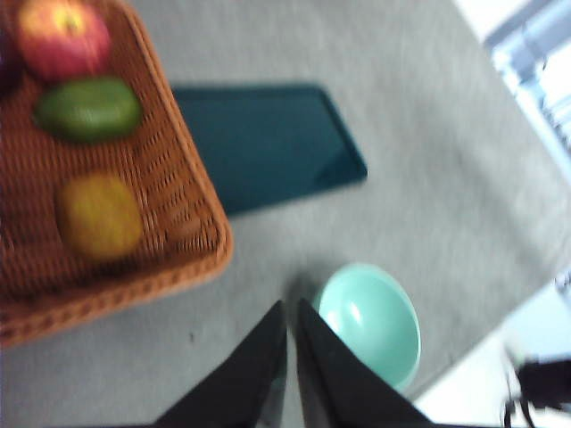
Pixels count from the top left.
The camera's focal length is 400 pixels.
Q1. Which way, left or right, should the green fruit at (92,111) be pushed, as seen from the camera, to bring it to the middle of the picture?
A1. Right.

Q2. Is more or less of the red apple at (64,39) found on the photo's left half than on its right half?
A2. More.

Q3. If this photo were rotated 180 degrees, would the red apple end up right of centre?
A3. Yes.

Q4. Suppose the picture is drawn on a screen starting at its top row. Which shows up first, the green fruit at (92,111) or the red apple?
A4. The red apple.

Q5. After mirroring the image left-to-right, is the brown wicker basket at (52,290) on the left or right side?
A5. Right.

